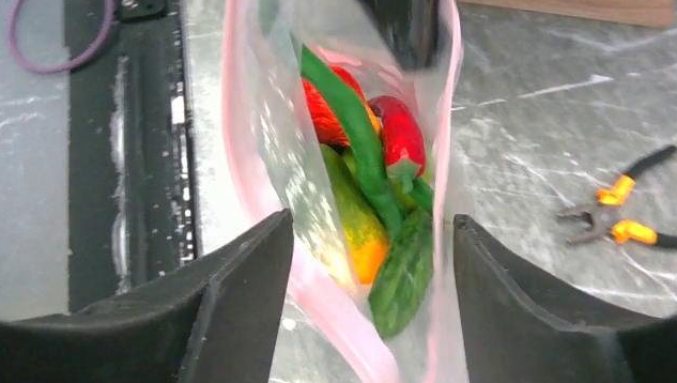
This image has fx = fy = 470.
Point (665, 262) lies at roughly 39 centimeters from the camera.
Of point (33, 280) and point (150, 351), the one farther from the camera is point (33, 280).
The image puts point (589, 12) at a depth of 46 centimeters.
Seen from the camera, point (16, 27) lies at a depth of 55 centimeters.
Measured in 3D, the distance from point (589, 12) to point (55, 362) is 54 centimeters.
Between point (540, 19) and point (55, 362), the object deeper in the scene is point (540, 19).
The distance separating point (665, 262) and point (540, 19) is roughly 27 centimeters.
